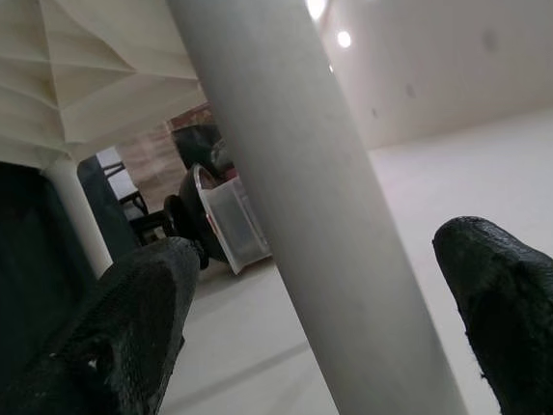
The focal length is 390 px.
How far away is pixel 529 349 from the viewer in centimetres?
6.5

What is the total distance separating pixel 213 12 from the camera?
0.265 feet

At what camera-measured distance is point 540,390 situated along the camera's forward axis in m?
0.063

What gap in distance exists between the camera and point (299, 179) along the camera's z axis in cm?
8.3

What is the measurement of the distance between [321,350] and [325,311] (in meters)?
0.011

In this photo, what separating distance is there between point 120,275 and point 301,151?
0.044 metres

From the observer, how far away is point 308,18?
0.283ft

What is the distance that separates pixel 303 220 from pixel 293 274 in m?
0.014

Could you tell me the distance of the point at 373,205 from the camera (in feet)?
0.291

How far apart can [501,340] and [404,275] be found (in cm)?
2.4

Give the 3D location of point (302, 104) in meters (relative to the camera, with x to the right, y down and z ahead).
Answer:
(0.006, -0.022, 0.081)

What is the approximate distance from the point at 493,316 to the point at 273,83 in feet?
0.208

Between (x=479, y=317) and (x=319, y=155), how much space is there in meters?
0.047

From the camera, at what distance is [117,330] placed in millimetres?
65

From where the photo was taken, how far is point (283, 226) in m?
0.088

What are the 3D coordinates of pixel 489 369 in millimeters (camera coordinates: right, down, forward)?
(43, 33, 77)

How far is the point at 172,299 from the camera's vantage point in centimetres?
8.5

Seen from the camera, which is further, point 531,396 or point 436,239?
point 436,239

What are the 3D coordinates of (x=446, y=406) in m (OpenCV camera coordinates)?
(0.039, 0.045, 0.088)
